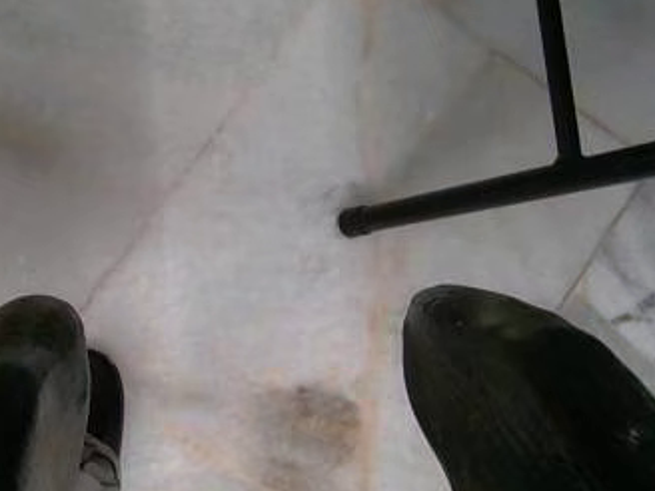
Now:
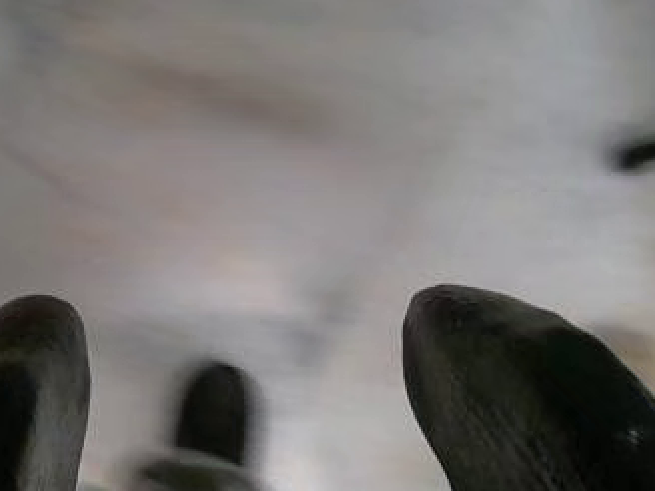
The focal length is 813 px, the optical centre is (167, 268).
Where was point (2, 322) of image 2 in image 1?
on the gripper
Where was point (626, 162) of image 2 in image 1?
[354, 224]
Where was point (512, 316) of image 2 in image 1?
on the gripper
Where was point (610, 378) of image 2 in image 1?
on the gripper
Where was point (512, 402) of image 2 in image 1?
on the gripper
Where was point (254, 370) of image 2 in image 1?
out of view
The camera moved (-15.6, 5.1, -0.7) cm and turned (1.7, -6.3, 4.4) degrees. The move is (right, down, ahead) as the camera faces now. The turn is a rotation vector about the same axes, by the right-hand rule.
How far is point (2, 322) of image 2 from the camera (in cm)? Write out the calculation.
Same point in image 1: it moves with the camera, so can't triangulate
Depth ≈ 9.4 cm
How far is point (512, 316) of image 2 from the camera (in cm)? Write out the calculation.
Same point in image 1: it moves with the camera, so can't triangulate
Depth ≈ 8.5 cm
